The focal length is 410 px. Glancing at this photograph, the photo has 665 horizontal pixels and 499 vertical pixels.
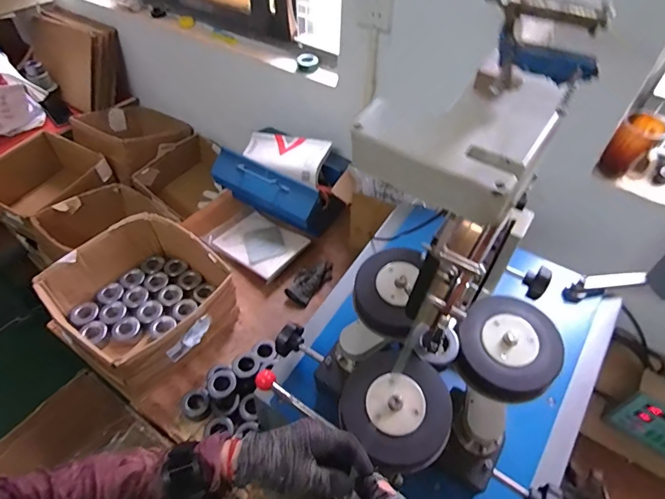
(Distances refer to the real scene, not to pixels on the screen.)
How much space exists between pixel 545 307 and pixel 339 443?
0.58 metres

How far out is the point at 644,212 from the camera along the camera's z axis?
0.84 m

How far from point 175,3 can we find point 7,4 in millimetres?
598

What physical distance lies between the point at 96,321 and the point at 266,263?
1.411ft

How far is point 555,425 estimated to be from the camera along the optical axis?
0.68 meters

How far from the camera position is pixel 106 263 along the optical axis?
100.9cm

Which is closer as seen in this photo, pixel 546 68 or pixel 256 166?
pixel 546 68

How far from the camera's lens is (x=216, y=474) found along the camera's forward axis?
1.296 feet

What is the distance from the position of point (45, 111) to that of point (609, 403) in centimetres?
202.3

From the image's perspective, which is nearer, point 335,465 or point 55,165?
point 335,465

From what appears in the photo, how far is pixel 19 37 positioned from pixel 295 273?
61.88 inches

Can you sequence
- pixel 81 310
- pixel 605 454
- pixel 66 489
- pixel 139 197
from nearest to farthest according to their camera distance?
pixel 66 489
pixel 605 454
pixel 81 310
pixel 139 197

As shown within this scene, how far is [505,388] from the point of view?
19.88 inches

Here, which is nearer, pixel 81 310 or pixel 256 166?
pixel 81 310

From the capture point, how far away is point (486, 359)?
52.8 centimetres

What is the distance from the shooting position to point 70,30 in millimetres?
1553

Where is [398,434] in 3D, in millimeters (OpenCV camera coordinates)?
(78, 217, 480)

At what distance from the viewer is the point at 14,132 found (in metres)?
1.49

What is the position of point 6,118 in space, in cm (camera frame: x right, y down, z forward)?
(-117.6, -47.2, 147.8)

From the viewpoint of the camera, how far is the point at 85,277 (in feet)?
3.23

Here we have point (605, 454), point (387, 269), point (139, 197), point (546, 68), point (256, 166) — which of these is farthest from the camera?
point (139, 197)

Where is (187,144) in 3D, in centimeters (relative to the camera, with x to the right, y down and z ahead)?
(-53.8, -39.1, 151.6)

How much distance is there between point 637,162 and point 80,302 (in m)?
1.28
